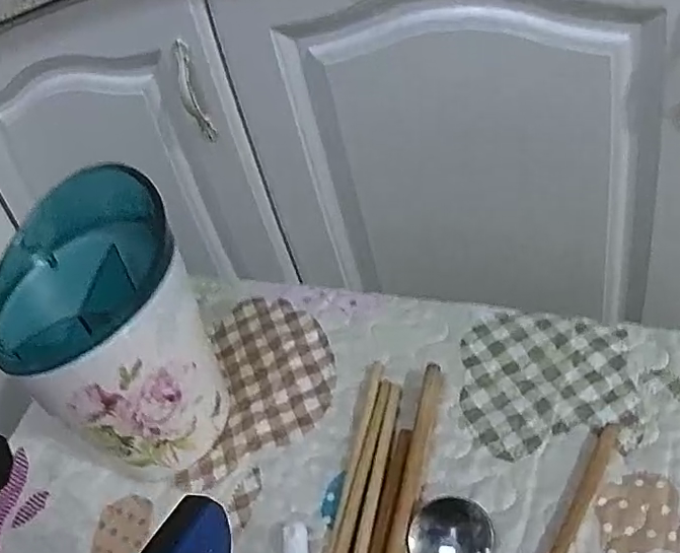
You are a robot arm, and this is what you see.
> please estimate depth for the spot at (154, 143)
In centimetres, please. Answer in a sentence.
The camera sees the spot at (154, 143) at a depth of 65.2 cm.
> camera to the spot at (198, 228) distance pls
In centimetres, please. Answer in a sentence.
The distance from the camera to the spot at (198, 228) is 72.6 cm.
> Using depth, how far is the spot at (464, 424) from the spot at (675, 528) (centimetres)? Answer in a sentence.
The spot at (675, 528) lies at a distance from the spot at (464, 424) of about 12.2 cm.
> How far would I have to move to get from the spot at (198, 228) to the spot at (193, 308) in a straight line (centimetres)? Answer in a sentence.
Between the spot at (198, 228) and the spot at (193, 308), the distance is 41.5 cm.
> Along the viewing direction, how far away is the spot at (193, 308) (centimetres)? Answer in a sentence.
The depth of the spot at (193, 308) is 32.7 cm.
